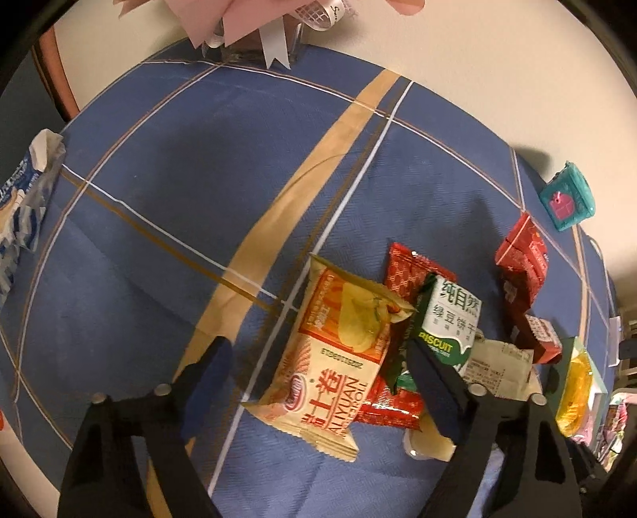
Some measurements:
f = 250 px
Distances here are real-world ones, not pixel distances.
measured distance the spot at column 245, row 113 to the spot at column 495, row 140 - 35.5cm
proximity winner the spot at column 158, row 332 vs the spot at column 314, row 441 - the spot at column 314, row 441
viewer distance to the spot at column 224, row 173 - 16.9cm
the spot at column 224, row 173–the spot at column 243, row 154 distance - 2.4cm
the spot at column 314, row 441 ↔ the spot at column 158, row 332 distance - 11.3cm
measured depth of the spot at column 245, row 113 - 19.3cm
